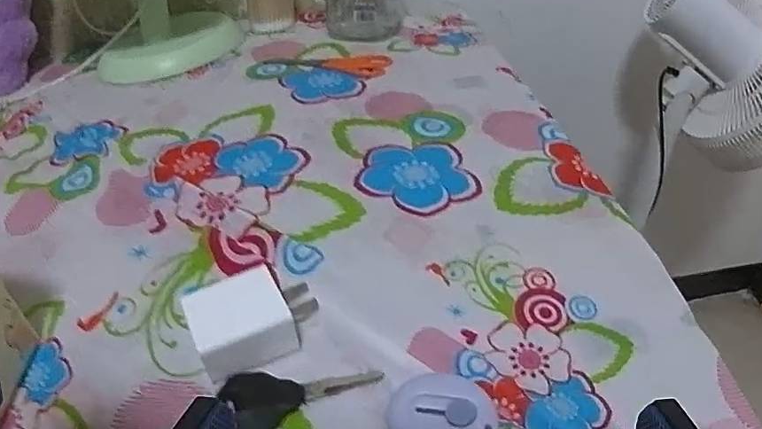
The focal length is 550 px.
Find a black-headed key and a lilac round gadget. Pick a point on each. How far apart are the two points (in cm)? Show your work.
Black-headed key: at (262, 399), depth ≈ 21.9 cm
Lilac round gadget: at (439, 412), depth ≈ 21.3 cm
Difference across the image ≈ 7.5 cm
Depth difference = 21.9 - 21.3 = 0.6 cm
Straight-line distance = sqrt(difference across the image^2 + depth difference^2) = sqrt(7.5^2 + 0.6^2) = 7.5 cm
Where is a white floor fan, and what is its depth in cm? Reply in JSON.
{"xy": [750, 65], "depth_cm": 57.9}
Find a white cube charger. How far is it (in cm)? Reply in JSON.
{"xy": [244, 323], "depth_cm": 22.4}
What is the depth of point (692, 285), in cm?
121.2
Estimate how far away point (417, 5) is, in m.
0.64
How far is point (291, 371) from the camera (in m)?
0.24
